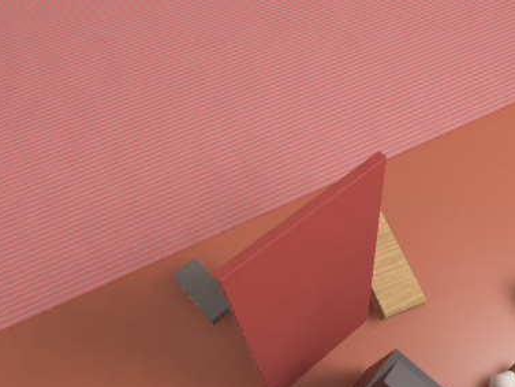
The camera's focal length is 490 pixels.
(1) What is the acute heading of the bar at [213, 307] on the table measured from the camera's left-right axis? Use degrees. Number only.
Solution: 49
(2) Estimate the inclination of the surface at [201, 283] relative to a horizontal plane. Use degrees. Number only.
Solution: 0
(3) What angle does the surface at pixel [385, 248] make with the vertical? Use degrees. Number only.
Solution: 90
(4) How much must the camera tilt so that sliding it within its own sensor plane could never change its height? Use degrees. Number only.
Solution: 27
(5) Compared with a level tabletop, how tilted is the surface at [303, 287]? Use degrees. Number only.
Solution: 78
